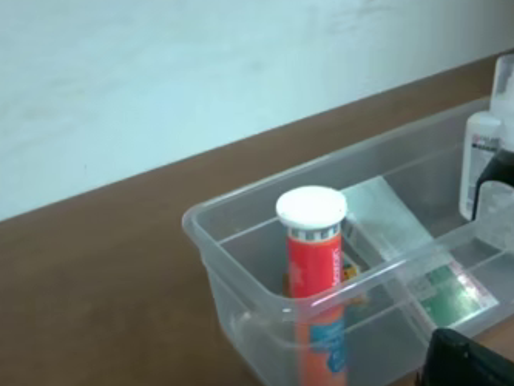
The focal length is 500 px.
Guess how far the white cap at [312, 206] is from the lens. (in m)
roughly 0.249 m
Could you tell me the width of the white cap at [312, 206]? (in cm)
roughly 3.3 cm
